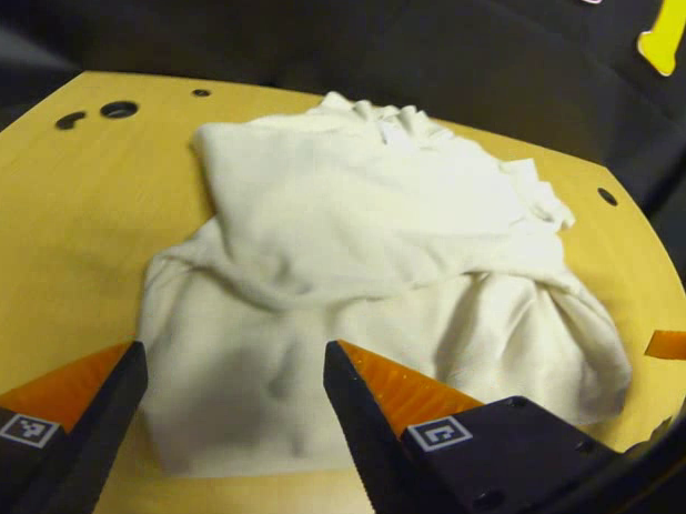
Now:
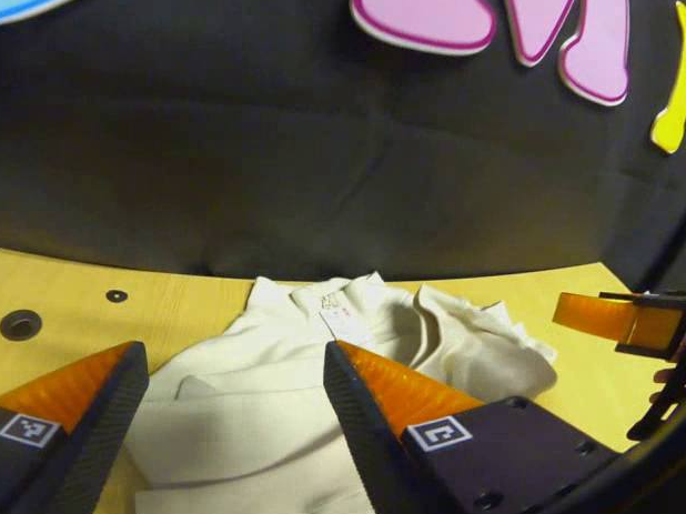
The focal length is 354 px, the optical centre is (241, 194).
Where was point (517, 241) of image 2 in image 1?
[519, 98]
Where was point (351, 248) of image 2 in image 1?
[388, 69]
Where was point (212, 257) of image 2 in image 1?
[282, 66]
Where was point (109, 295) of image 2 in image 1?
[195, 92]
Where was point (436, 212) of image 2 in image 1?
[451, 47]
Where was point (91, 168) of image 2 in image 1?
out of view
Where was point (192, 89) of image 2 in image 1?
out of view
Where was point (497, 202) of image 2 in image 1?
[497, 50]
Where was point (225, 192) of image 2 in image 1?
[304, 7]
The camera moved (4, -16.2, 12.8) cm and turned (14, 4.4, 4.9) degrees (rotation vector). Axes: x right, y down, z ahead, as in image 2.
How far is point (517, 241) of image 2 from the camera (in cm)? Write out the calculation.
Match in image 1: (519, 98)
Lens distortion: too large to triangulate
Estimated depth ≈ 34.1 cm
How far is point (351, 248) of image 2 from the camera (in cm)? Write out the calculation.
Match in image 1: (388, 69)
Lens distortion: too large to triangulate
Estimated depth ≈ 35.3 cm
